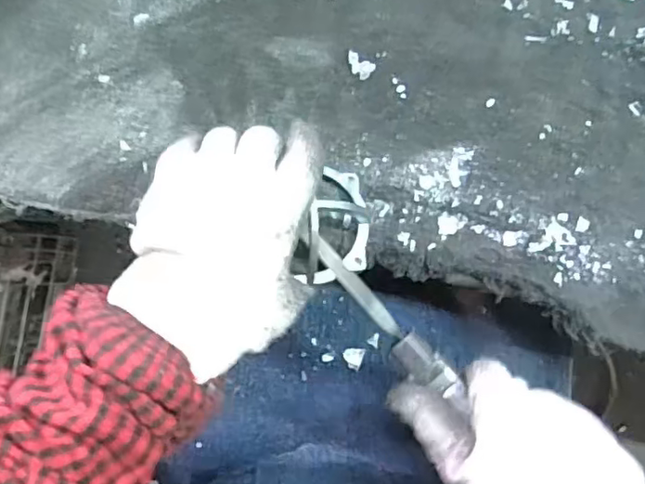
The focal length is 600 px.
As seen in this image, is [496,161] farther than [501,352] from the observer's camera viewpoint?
No

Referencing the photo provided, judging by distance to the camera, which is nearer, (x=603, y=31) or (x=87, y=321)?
(x=87, y=321)

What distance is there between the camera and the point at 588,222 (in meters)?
0.400

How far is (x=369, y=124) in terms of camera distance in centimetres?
41.2

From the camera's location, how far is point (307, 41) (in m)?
0.412

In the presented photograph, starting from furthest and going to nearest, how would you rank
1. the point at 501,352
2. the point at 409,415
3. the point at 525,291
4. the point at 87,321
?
the point at 501,352 > the point at 525,291 > the point at 409,415 > the point at 87,321

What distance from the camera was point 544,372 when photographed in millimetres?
467

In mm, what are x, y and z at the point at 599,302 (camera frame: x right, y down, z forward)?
(185, 40, 397)

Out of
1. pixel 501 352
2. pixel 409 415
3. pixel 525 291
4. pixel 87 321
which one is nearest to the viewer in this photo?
pixel 87 321

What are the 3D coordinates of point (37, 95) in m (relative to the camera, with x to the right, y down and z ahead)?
(-0.194, -0.100, 0.416)

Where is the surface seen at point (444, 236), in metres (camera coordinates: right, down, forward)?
(0.083, -0.004, 0.405)

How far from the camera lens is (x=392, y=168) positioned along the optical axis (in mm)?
409

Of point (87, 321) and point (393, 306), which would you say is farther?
point (393, 306)

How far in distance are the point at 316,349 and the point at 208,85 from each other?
0.211 m

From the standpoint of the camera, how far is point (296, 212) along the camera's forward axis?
338 millimetres

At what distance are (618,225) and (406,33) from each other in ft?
0.633

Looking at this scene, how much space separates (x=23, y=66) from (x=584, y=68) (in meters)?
0.382

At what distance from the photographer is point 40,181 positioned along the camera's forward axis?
1.356 feet

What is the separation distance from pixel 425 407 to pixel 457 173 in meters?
0.157

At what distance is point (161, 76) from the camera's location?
41.3cm

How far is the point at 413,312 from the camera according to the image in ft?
1.570

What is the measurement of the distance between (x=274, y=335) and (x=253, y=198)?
0.079 metres

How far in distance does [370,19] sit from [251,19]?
0.081m
